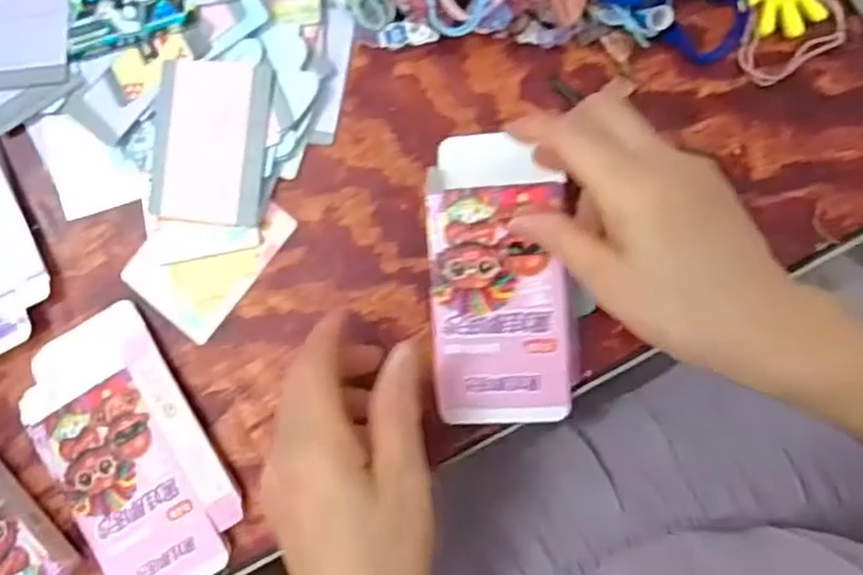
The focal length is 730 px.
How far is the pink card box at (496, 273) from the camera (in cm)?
37.4
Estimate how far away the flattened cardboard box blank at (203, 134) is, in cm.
40.4
